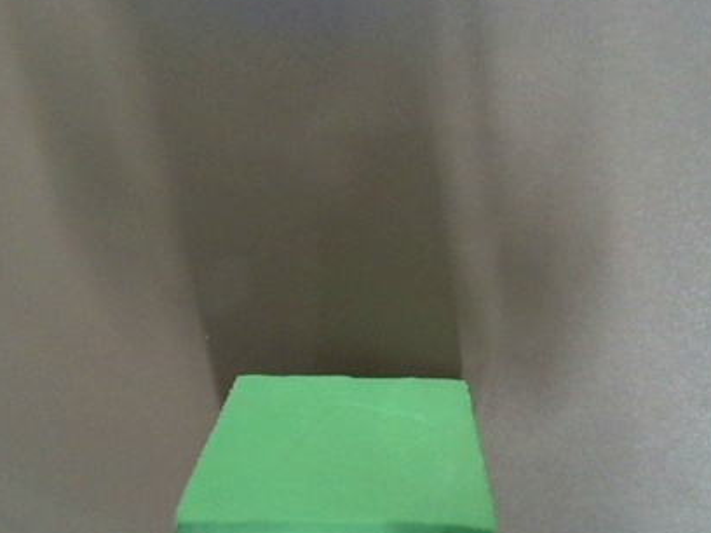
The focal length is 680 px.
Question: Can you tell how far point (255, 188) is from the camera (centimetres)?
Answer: 18.0 centimetres.

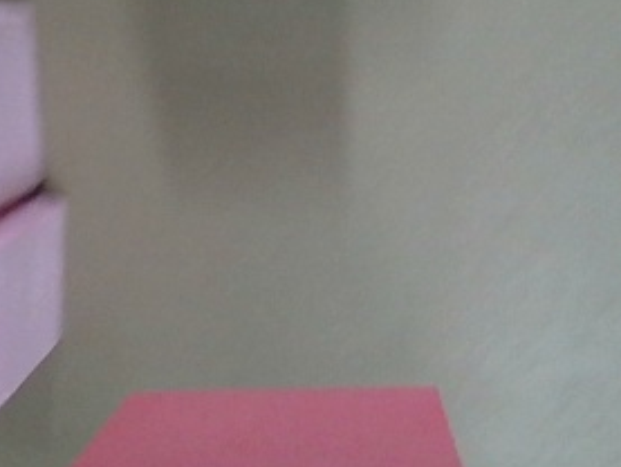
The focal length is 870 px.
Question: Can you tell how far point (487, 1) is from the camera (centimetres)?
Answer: 29.1 centimetres.

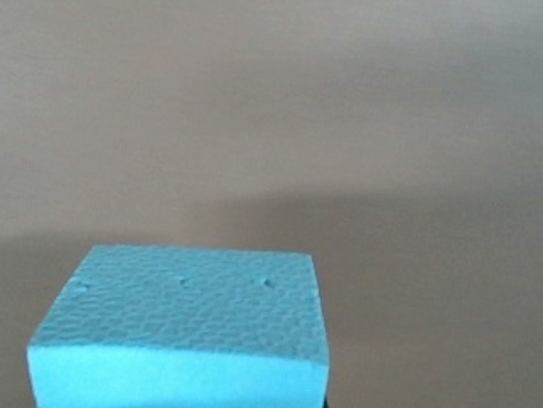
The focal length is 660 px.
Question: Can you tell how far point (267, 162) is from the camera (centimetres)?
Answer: 27.0 centimetres.

